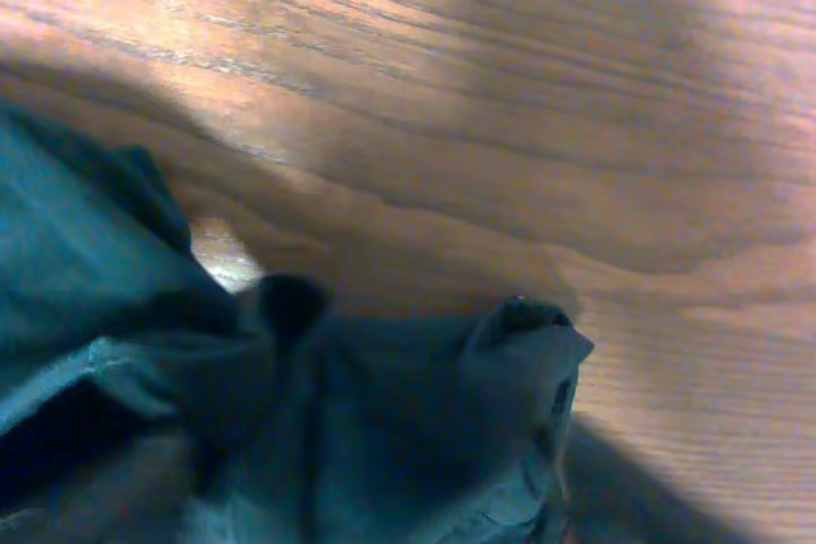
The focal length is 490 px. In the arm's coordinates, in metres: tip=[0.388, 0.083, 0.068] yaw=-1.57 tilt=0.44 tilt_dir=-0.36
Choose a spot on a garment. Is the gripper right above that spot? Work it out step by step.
Garment: pixel (377, 428)
Where the gripper would land: (346, 376)
Offset right in the picture ≈ 0.008 m
Offset up in the picture ≈ -0.014 m
Picture right, in the arm's axes = (cos(yaw), sin(yaw)) = (cos(-1.57), sin(-1.57)) = (0.001, -1.000)
Picture up, in the arm's axes = (-sin(yaw), cos(yaw)) = (1.000, 0.001)
Move = offset right * picture right + offset up * picture up = 0.008 * (0.001, -1.000) + (-0.014) * (1.000, 0.001) = (-0.014, -0.008) m
Target = tip + move = (0.388, 0.083) + (-0.014, -0.008) = (0.374, 0.075) m
Distance to move = sqrt((-0.014)^2 + (-0.008)^2) = 0.016 m
Lined up (within 0.02 m)? 0.016 < 0.02, so yes
